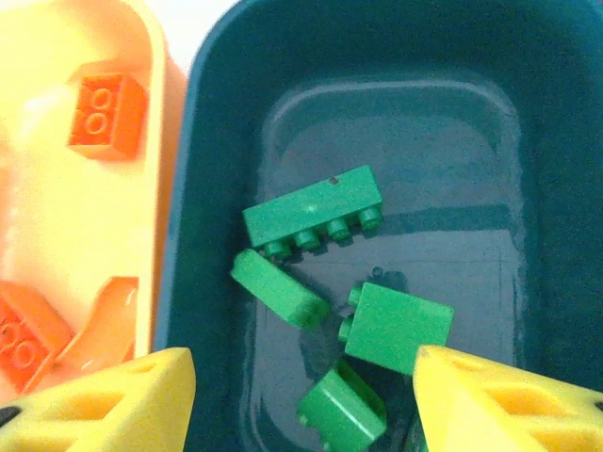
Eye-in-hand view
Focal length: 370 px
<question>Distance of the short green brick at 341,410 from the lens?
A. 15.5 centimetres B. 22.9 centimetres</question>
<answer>A.</answer>
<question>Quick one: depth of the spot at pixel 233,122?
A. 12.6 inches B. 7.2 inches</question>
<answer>B.</answer>
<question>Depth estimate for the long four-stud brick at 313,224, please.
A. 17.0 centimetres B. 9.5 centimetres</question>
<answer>A.</answer>
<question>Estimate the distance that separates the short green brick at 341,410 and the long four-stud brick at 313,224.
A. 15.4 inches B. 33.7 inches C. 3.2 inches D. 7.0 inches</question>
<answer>C.</answer>
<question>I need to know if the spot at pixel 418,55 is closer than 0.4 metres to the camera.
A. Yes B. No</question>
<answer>A.</answer>
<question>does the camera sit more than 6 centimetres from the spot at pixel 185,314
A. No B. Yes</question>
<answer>B.</answer>
